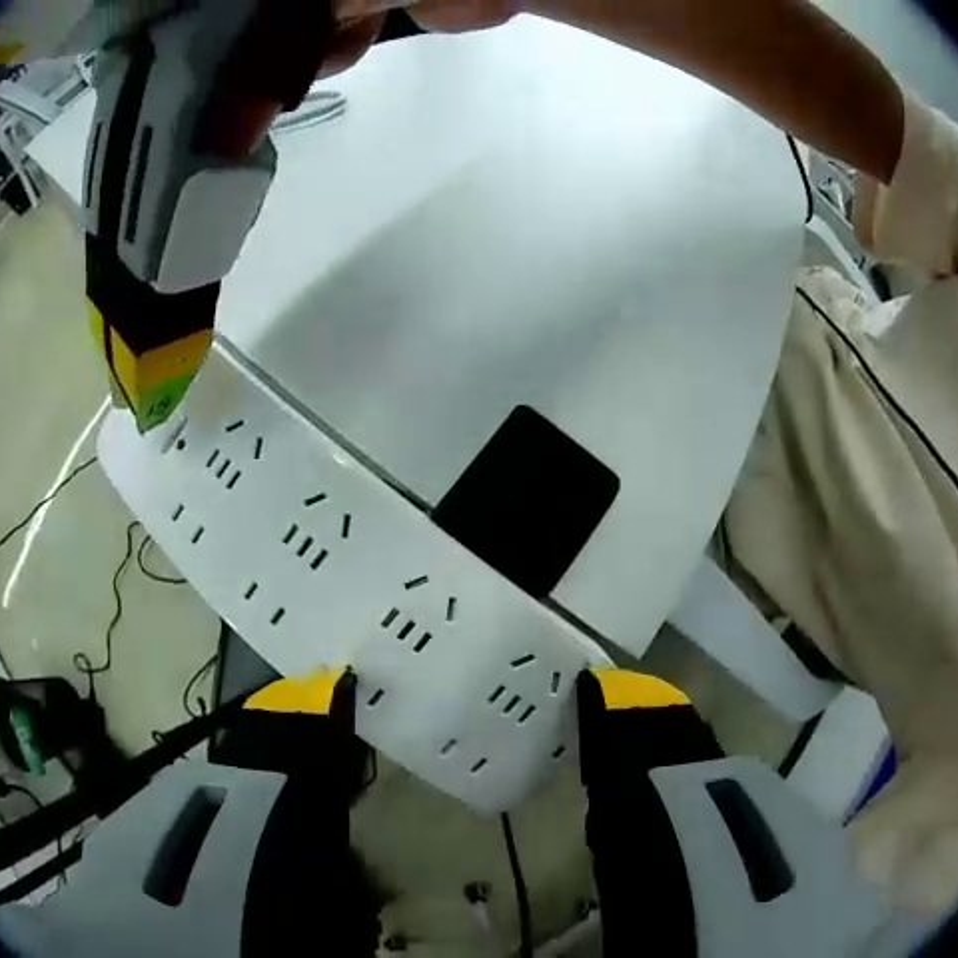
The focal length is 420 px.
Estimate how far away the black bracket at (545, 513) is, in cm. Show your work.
Physical span ~ 5.0 cm
Opposite edges: (476, 459), (585, 544)
Span in pixels = sqrt((585 - 476)**2 + (544 - 459)**2) = 138 px
Distance = focal length * physical span / span in pixels = 420 * 5.0 / 138 = 15.2 cm
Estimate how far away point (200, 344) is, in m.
0.095
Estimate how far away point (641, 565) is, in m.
0.146
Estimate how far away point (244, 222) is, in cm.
6.7
